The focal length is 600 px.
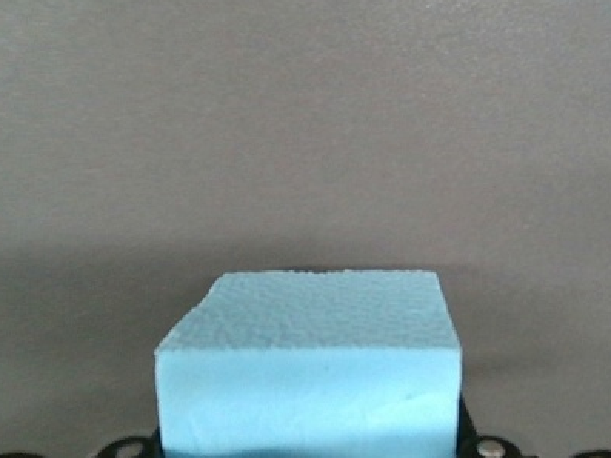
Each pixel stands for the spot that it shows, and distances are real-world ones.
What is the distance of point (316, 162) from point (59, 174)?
0.247ft

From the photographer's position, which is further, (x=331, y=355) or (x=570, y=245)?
(x=570, y=245)

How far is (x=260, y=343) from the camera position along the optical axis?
123 mm

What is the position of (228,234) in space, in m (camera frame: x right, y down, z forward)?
(-0.023, 0.001, 0.183)

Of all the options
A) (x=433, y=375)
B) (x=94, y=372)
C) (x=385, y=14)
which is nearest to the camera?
(x=433, y=375)

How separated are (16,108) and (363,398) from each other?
5.11 inches

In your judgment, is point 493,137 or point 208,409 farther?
point 493,137

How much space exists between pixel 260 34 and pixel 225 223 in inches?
2.24

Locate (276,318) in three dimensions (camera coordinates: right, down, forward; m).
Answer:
(-0.006, 0.020, 0.138)

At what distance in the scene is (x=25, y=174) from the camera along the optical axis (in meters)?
0.179

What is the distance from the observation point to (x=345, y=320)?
13.6 cm

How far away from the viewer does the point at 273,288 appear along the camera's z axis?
161 mm

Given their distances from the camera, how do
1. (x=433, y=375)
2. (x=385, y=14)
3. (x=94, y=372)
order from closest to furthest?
(x=433, y=375) → (x=385, y=14) → (x=94, y=372)

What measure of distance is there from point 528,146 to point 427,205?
3.6 cm

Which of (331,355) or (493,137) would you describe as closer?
(331,355)

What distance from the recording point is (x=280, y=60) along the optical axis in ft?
0.566

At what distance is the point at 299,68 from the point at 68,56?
6.6cm

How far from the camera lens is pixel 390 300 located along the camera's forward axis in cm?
15.0

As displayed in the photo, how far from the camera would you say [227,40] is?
17.2cm

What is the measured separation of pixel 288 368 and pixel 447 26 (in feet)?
0.362

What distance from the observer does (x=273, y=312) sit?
0.464 feet

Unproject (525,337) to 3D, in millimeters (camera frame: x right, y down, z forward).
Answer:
(71, 35, 189)

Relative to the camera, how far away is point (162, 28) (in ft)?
0.561
